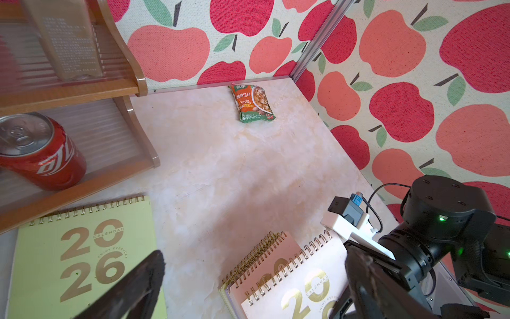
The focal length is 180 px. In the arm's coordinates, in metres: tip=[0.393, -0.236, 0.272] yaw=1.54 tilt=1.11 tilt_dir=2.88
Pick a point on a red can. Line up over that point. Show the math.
Red can: at (45, 140)
Spot straight below the gripper: (187, 274)
Error right in the image ≈ -0.189 m
Error up in the image ≈ 0.112 m
Image right, in the arm's axes = (cos(yaw), sin(yaw)) = (cos(1.54), sin(1.54)) = (0.031, 1.000)
Image up, in the arm's axes = (-sin(yaw), cos(yaw)) = (-1.000, 0.031)
Move = error right × image right + error up × image up = -0.189 × (0.031, 1.000) + 0.112 × (-1.000, 0.031) = (-0.118, -0.186) m
Goal = tip + move = (0.393, -0.236) + (-0.118, -0.186) = (0.275, -0.422) m
Length of the move = √((-0.118)² + (-0.186)²) = 0.220 m
Lined up before the move (within 0.02 m)? 0.220 ≥ 0.02, so no
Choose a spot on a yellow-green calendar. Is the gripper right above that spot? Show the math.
Yellow-green calendar: at (78, 248)
Spot straight below the gripper: (187, 274)
Error right in the image ≈ -0.153 m
Error up in the image ≈ 0.027 m
Image right, in the arm's axes = (cos(yaw), sin(yaw)) = (cos(1.54), sin(1.54)) = (0.031, 1.000)
Image up, in the arm's axes = (-sin(yaw), cos(yaw)) = (-1.000, 0.031)
Move = error right × image right + error up × image up = -0.153 × (0.031, 1.000) + 0.027 × (-1.000, 0.031) = (-0.032, -0.152) m
Goal = tip + move = (0.393, -0.236) + (-0.032, -0.152) = (0.361, -0.388) m
Length of the move = √((-0.032)² + (-0.152)²) = 0.155 m
Lined up (within 0.02 m)? 0.155 ≥ 0.02, so no
